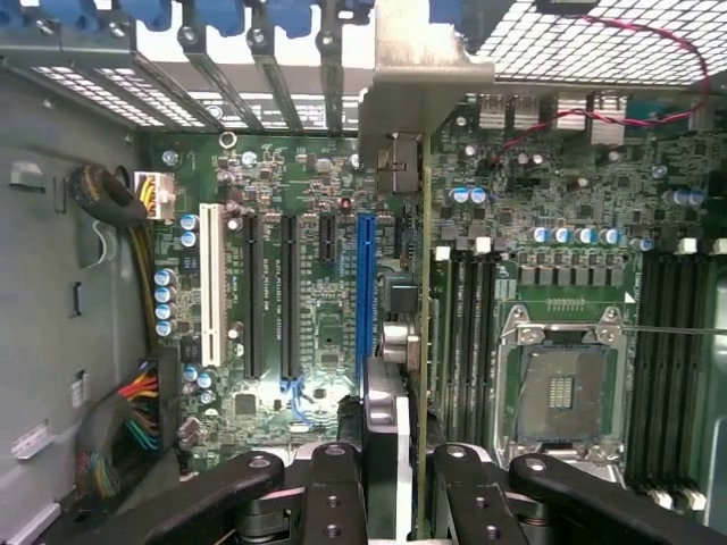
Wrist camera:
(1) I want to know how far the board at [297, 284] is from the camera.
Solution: About 9.6 inches.
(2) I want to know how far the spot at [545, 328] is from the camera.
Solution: About 9.9 inches.
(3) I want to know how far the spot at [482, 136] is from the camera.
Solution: About 9.5 inches.
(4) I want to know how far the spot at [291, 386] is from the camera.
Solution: About 9.9 inches.
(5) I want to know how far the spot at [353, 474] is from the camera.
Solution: About 3.8 inches.
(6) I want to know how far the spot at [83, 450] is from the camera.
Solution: About 7.2 inches.
